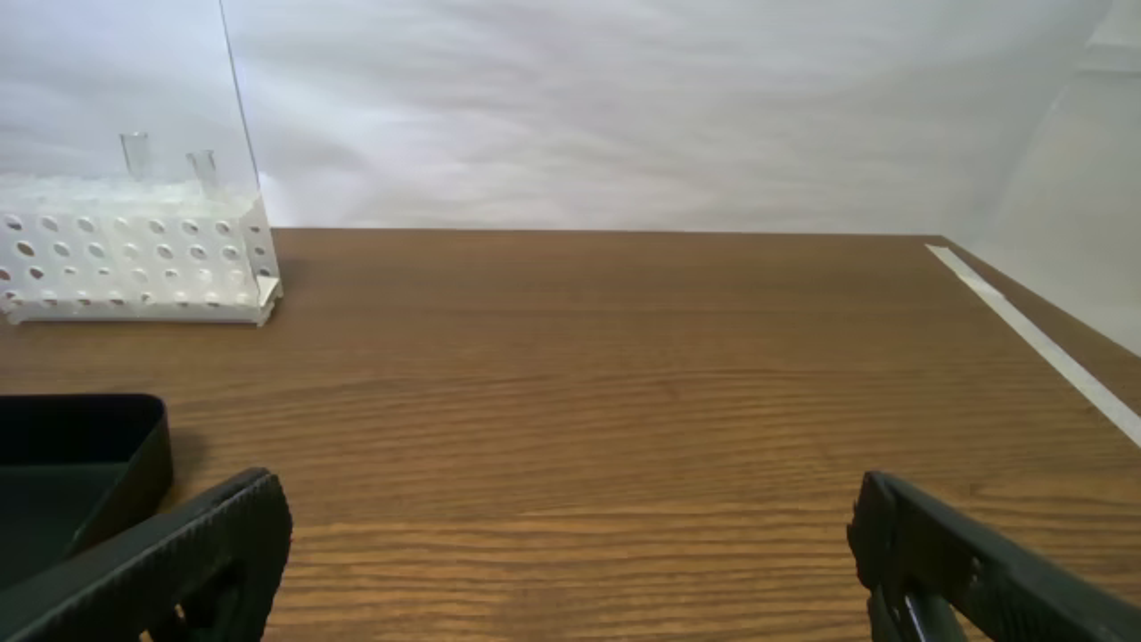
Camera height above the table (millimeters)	250
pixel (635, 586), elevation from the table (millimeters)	0
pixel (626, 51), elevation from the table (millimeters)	181
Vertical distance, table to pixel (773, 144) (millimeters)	100
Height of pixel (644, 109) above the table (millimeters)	129
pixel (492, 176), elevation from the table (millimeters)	57
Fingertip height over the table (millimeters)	173
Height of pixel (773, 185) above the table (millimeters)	57
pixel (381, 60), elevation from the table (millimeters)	162
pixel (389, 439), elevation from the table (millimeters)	0
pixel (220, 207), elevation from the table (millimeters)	90
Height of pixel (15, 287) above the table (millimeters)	30
